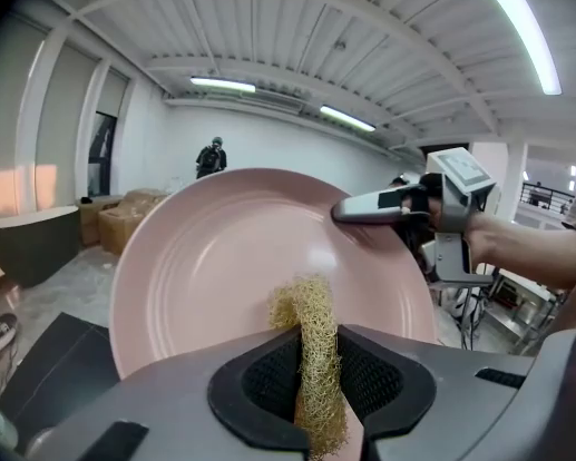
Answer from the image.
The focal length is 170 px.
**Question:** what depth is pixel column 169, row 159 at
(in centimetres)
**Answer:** Approx. 373.8 centimetres.

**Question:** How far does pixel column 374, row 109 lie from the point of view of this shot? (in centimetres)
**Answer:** Approx. 261.4 centimetres.

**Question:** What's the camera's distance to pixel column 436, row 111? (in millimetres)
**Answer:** Approx. 1924 millimetres.

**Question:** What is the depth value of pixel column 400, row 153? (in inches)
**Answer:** Approx. 155.6 inches.

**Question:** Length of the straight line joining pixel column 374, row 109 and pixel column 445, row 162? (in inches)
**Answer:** Approx. 144.2 inches.

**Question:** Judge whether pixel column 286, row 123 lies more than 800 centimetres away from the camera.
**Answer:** No.

